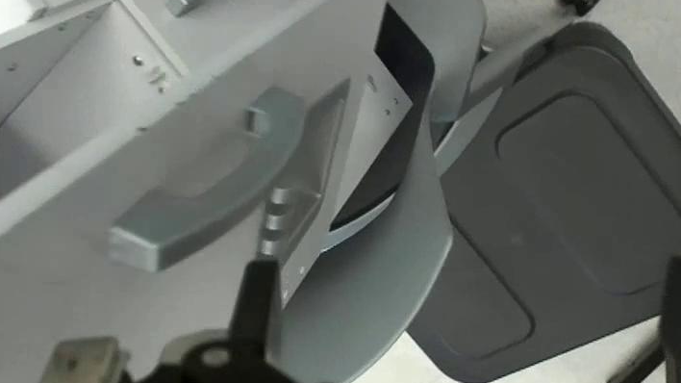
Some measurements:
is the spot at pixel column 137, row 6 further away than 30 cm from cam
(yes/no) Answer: Yes
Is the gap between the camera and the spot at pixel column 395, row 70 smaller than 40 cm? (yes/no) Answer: No
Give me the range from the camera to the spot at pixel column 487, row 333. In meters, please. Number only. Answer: 1.227
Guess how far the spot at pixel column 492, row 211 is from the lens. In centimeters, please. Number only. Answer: 111.4
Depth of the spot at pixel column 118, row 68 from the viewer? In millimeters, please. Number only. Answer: 577
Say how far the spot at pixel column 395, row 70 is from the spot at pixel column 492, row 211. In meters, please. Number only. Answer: 0.371
